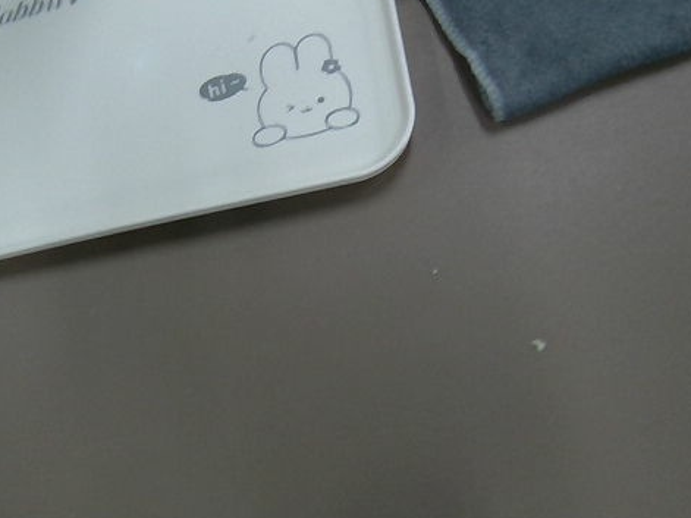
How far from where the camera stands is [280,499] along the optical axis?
0.32 m

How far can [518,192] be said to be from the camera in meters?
0.34

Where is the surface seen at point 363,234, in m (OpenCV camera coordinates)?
(0.009, -0.013, 0.350)

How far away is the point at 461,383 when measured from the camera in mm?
319

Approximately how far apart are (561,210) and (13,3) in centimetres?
36.8

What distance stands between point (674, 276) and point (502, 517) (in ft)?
0.44

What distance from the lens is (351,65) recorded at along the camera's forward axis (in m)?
0.38

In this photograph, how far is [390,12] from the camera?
376mm

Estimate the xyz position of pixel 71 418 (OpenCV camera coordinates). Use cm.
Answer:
(-14.4, 8.4, 34.7)

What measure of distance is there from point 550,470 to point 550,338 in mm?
59

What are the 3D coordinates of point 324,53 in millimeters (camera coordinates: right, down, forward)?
(-12, -115, 384)

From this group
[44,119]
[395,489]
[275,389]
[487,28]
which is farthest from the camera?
[44,119]

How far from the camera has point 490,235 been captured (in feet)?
1.11

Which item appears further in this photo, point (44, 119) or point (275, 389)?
point (44, 119)

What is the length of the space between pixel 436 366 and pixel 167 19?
26.3cm

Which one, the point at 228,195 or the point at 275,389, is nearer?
the point at 275,389

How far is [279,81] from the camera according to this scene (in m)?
0.38

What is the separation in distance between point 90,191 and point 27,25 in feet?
0.44

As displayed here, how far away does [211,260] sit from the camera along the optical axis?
0.36m

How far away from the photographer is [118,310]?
0.36 metres

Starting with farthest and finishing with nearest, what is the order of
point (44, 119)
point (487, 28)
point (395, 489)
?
point (44, 119), point (487, 28), point (395, 489)

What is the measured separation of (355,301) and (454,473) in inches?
3.66
